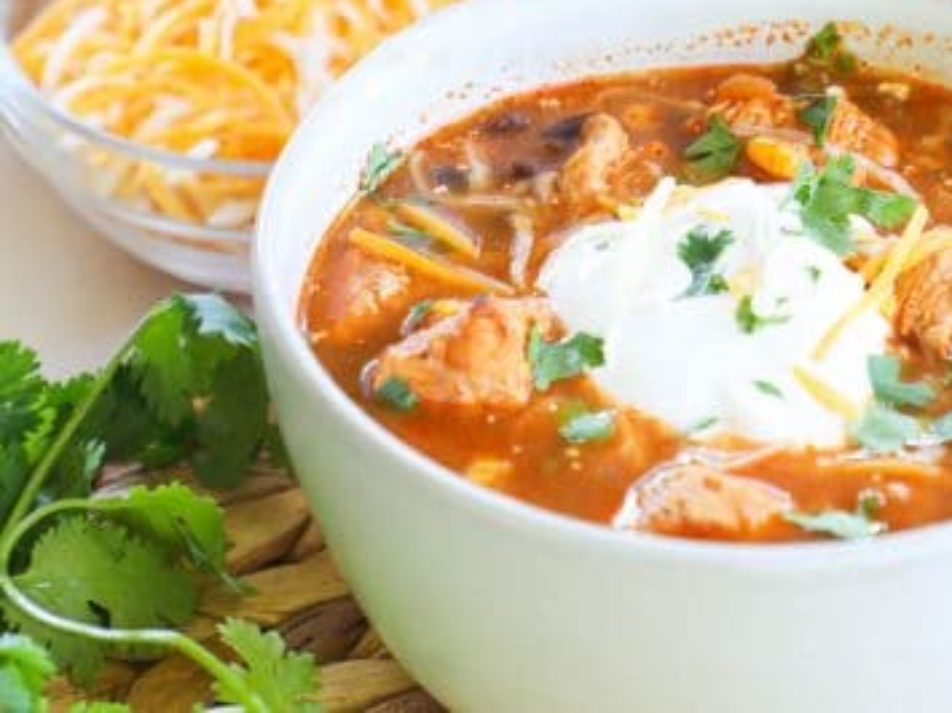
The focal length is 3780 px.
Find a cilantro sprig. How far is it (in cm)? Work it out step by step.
Location: (843, 202)
Edges: (792, 194), (907, 215)
Span in pixels = sqrt((907 - 792)**2 + (215 - 194)**2) = 117 px
Real span ~ 1.7 cm
Depth = focal length * real span / span in pixels = 3780 * 1.7 / 117 = 54.9 cm
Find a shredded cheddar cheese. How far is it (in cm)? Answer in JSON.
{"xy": [250, 14], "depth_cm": 66.5}
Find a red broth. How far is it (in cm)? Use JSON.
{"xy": [897, 143], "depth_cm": 59.1}
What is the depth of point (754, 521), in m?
0.51
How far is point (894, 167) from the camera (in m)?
0.58
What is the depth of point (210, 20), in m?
0.67
